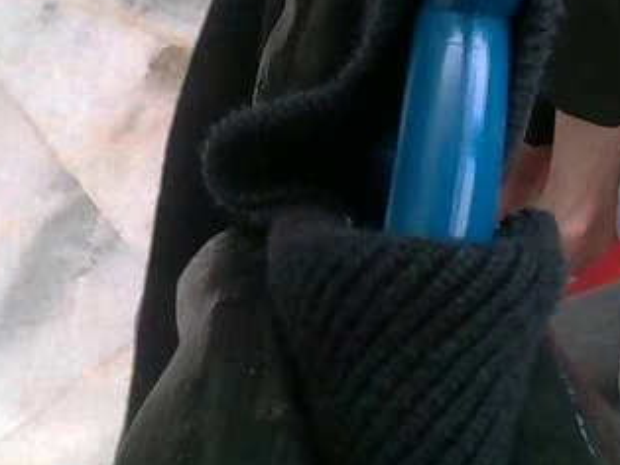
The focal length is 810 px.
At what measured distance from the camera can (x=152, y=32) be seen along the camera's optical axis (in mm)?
1053

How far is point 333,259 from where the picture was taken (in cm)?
5.9

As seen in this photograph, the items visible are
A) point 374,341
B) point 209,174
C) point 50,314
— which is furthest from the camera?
point 50,314

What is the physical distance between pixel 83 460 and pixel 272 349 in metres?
0.762

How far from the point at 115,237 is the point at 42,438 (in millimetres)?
234

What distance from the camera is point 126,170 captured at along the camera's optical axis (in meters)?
0.942

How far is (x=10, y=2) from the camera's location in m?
1.016

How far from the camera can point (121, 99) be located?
988 millimetres

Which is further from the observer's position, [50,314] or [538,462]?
[50,314]

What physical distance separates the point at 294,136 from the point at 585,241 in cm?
83.5

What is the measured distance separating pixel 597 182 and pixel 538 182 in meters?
0.084

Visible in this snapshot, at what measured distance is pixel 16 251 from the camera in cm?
85.9

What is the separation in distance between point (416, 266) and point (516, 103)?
0.020 m

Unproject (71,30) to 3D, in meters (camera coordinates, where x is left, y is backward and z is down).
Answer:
(0.310, -1.020, -0.263)

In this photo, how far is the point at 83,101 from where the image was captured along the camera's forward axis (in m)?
0.974

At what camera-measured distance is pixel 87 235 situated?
2.915ft

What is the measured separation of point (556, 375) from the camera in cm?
6.6

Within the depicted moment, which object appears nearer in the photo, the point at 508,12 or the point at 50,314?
the point at 508,12

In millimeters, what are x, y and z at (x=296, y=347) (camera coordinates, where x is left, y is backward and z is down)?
(1, -63, 9)

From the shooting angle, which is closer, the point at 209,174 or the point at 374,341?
the point at 374,341

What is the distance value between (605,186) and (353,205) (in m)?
0.800

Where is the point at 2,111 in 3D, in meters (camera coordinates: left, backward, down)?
(0.367, -0.937, -0.144)

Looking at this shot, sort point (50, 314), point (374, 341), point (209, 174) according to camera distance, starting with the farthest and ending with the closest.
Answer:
point (50, 314)
point (209, 174)
point (374, 341)
